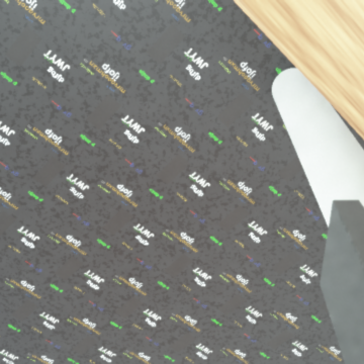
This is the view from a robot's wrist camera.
How far from the camera would you say the spot at (x=217, y=244) is? 1.20 m.
nearer the camera? the spot at (x=233, y=157) or the spot at (x=169, y=276) The spot at (x=233, y=157).
How far off is the spot at (x=221, y=339) from whoever took this picture? 1.37 m.
Is it the spot at (x=152, y=142) or the spot at (x=261, y=306) that's closer to the camera? The spot at (x=152, y=142).
Does the spot at (x=50, y=332) lie beyond 2 m of the camera? Return a boolean. False
Kindly provide the distance between the spot at (x=152, y=142) and the spot at (x=169, y=276). 0.40 m.
